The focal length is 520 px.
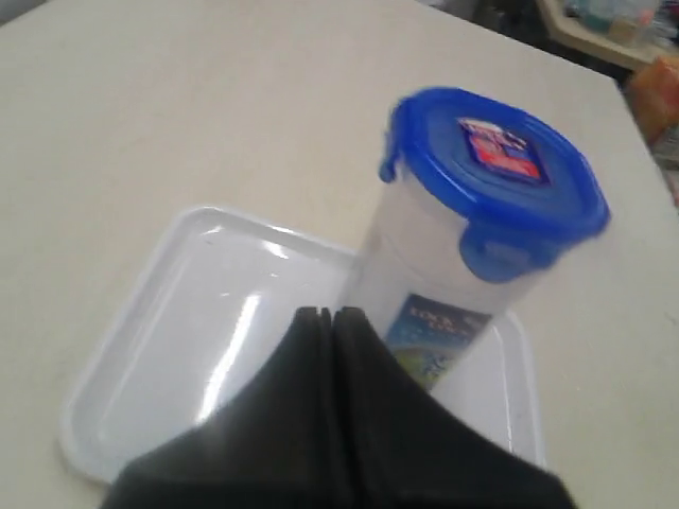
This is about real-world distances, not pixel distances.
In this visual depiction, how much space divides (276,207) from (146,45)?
24.4 cm

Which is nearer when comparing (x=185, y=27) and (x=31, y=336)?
(x=31, y=336)

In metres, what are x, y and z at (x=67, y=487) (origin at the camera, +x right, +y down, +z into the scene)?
(-0.121, 0.115, 0.237)

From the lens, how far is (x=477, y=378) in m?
0.343

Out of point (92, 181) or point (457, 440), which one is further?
point (92, 181)

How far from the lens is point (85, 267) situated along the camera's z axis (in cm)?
31.8

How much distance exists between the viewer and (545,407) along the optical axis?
34.3cm

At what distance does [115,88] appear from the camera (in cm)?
45.2

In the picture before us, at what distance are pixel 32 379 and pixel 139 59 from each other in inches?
12.96

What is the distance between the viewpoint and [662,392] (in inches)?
15.11

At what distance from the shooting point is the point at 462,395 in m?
0.331

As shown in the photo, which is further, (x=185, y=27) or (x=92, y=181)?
(x=185, y=27)

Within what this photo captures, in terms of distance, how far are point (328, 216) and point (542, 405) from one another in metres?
0.201

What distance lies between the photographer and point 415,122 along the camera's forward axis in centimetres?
19.4

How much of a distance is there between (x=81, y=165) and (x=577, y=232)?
1.094 ft

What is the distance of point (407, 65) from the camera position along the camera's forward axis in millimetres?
661

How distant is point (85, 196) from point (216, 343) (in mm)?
144

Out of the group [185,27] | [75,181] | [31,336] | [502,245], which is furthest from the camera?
[185,27]

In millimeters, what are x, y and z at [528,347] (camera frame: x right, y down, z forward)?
(135, 82, 372)

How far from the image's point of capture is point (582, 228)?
17.7 centimetres

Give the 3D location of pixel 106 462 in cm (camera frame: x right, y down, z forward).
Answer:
(-10.6, 10.6, 24.2)

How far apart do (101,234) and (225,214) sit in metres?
0.081

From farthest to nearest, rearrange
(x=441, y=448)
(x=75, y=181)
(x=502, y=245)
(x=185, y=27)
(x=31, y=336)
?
(x=185, y=27) → (x=75, y=181) → (x=31, y=336) → (x=502, y=245) → (x=441, y=448)
